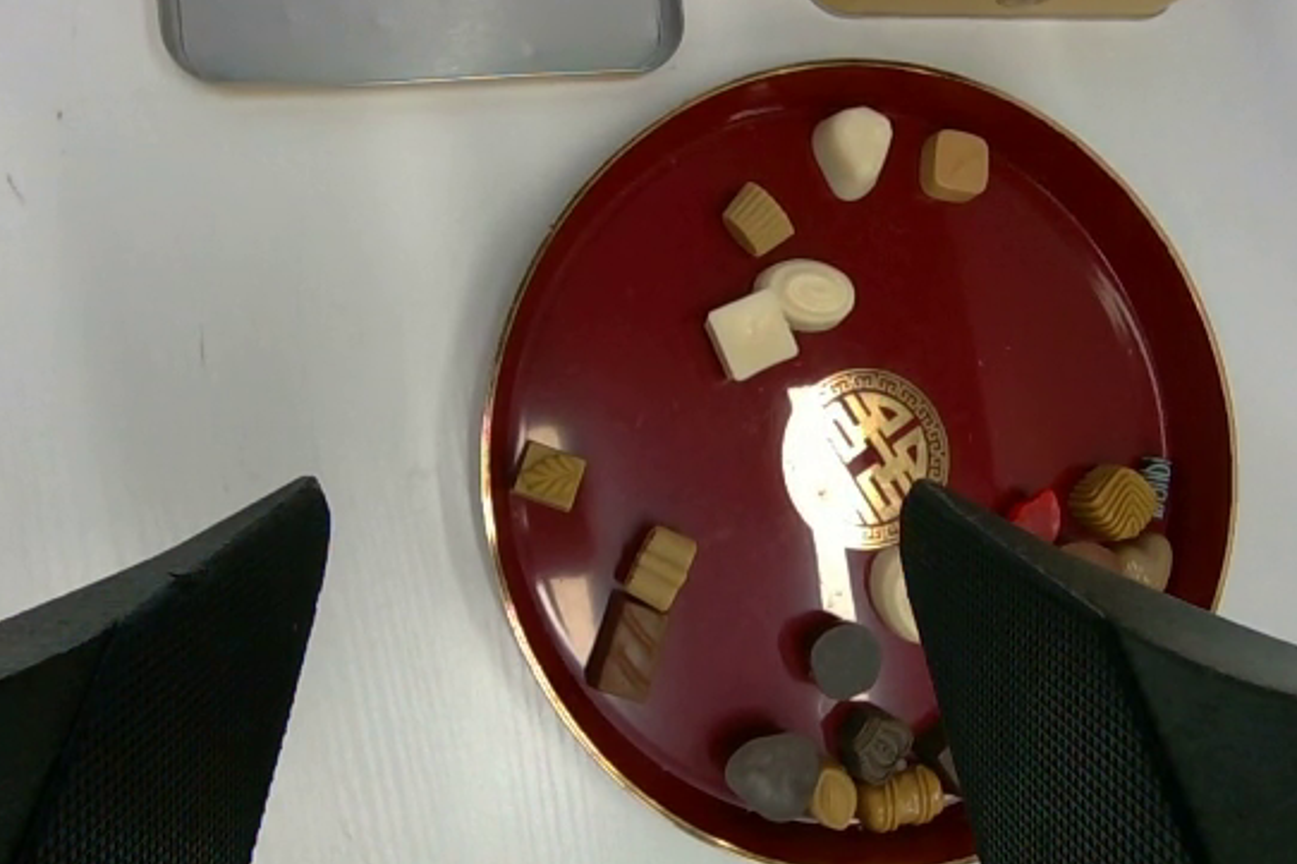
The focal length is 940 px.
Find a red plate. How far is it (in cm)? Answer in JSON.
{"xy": [1032, 305], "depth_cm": 38.6}
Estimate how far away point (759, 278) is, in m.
0.356
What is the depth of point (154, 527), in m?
0.314
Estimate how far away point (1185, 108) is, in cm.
41.4
